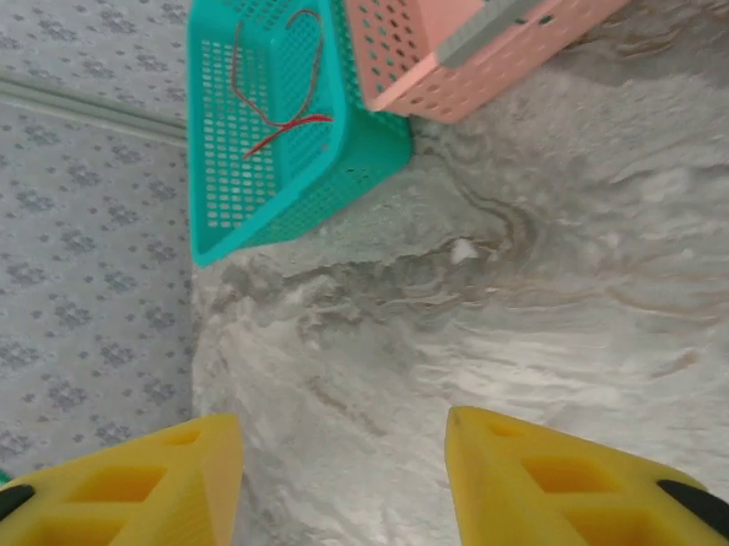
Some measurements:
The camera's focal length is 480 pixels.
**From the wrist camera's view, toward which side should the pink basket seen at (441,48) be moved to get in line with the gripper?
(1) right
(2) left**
2

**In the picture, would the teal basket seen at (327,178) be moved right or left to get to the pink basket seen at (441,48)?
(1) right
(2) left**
1

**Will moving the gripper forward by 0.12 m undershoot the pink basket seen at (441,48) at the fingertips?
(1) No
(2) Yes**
2

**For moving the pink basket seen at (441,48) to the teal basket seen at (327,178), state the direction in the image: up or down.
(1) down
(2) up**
1

